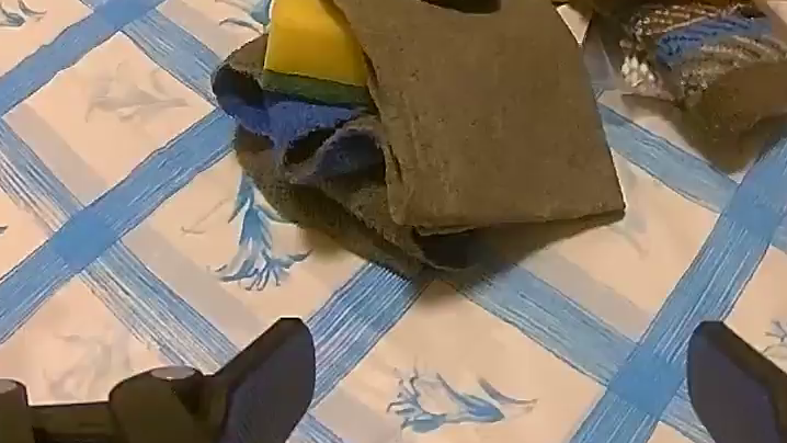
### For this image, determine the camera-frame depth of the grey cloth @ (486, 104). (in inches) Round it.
14 inches.

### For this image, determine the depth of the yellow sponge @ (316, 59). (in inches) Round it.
13 inches.

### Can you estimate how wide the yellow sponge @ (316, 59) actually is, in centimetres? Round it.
4 centimetres.

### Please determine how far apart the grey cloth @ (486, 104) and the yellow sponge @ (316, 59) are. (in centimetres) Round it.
8 centimetres.

